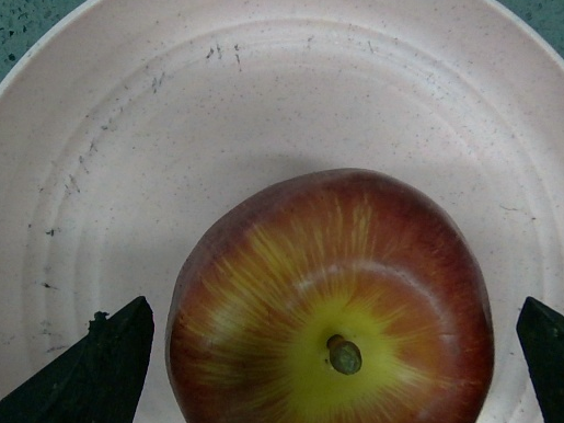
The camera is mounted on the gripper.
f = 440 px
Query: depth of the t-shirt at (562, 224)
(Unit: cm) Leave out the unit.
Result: not in view
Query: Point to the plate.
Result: (268, 84)
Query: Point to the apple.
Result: (330, 336)
